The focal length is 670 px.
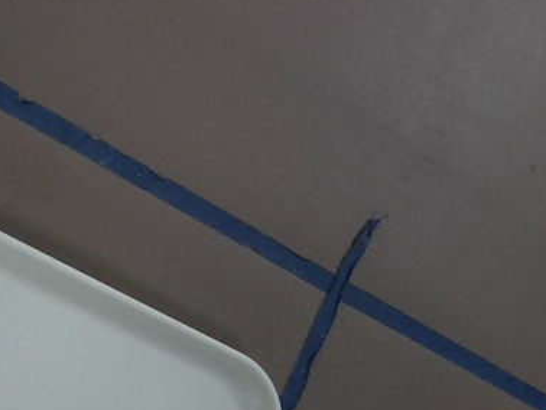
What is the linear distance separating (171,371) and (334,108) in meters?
0.146

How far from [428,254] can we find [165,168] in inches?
5.57

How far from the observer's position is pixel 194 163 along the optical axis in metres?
0.297

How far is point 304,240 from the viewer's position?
317 millimetres

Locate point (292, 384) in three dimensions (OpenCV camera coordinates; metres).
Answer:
(0.009, 0.083, 0.308)

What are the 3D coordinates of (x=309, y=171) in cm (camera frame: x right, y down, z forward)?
(1.7, -1.6, 32.1)

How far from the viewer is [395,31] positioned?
34.7cm

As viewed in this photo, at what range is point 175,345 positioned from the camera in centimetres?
28.1

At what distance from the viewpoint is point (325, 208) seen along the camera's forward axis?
1.060 feet

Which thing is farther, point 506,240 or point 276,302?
point 506,240

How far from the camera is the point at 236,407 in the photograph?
0.291 meters

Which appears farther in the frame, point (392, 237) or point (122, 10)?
point (392, 237)

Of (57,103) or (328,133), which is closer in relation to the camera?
(57,103)

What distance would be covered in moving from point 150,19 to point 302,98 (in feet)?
0.259

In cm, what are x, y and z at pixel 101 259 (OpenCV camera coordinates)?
(-7.2, 2.3, 27.5)

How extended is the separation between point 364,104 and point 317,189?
0.050 m

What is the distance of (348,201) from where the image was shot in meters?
0.329

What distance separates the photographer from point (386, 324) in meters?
0.332

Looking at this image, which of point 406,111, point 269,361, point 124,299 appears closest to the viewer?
point 124,299

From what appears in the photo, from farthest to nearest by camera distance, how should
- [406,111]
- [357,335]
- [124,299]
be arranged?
[406,111]
[357,335]
[124,299]

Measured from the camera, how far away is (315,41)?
1.076 ft

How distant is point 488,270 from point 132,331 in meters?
0.192

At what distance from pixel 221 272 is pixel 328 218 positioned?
60 millimetres
